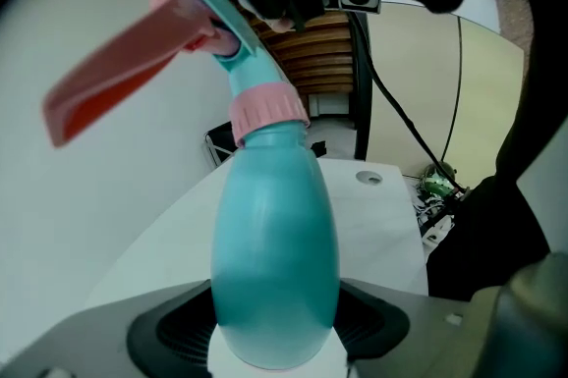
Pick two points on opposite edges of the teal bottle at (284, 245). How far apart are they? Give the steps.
Actual size ≈ 5.3 cm
Opposite edges: (213, 245), (336, 245)
Size in the image = 336 − 213 = 123 px
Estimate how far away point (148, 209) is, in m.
0.863
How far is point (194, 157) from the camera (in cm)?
111.6
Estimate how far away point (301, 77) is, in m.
2.276
